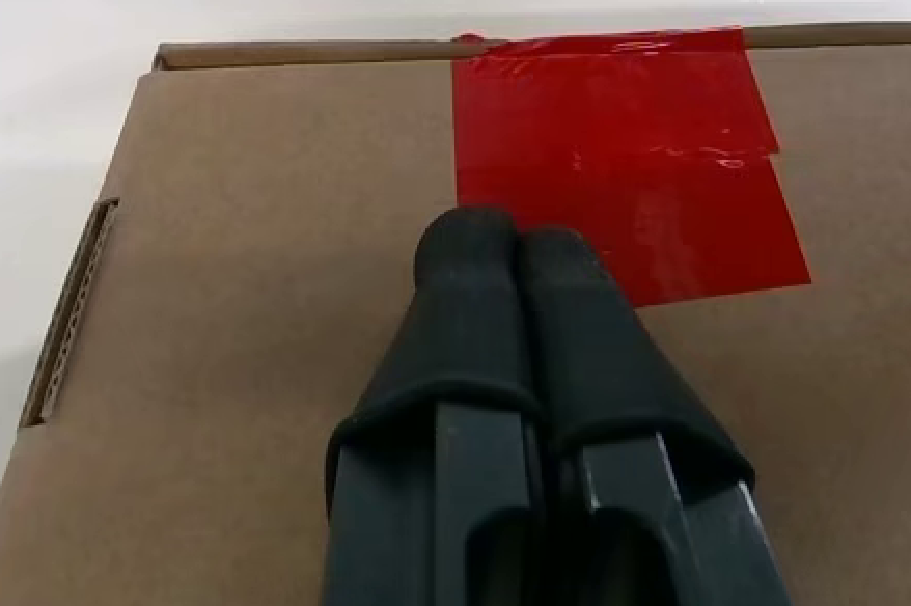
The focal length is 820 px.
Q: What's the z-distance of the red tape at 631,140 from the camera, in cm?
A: 12.1 cm
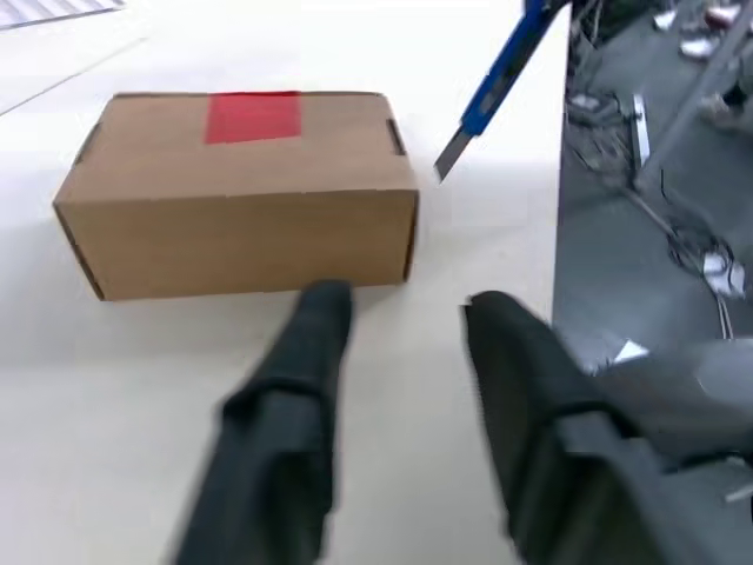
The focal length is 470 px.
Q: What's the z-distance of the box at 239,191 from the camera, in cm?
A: 18.8 cm
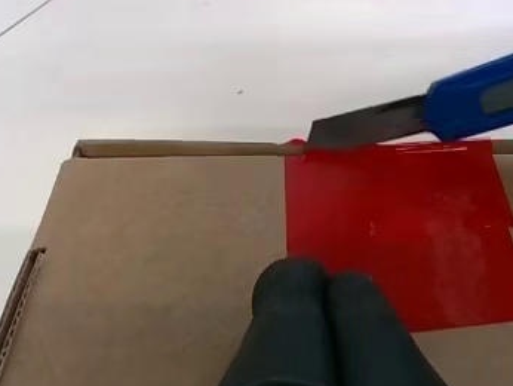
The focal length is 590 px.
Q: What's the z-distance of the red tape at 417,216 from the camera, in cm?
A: 12.8 cm
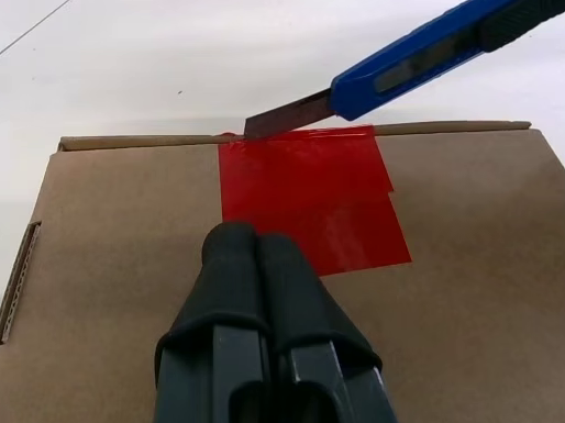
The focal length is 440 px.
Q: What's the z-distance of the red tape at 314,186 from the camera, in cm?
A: 13.0 cm
